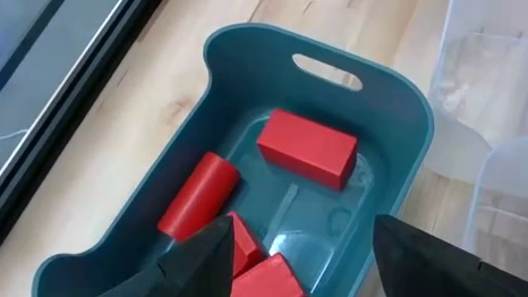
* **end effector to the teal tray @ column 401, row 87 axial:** 0.101 m
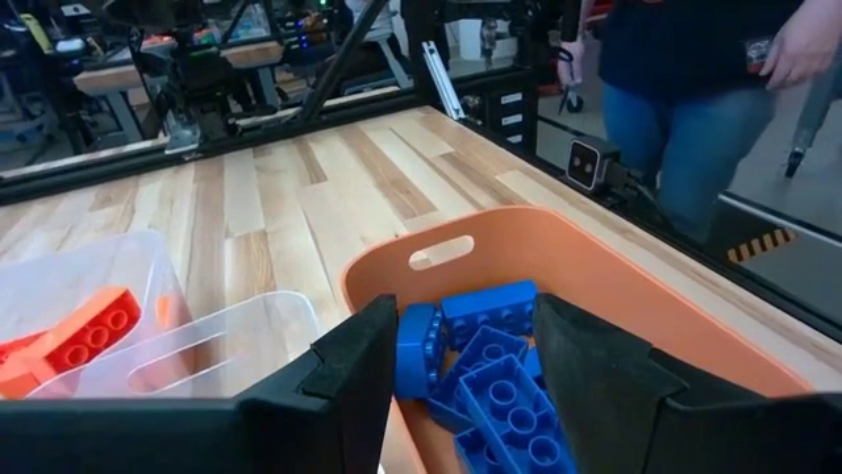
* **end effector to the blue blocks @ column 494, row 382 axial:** 0.082 m
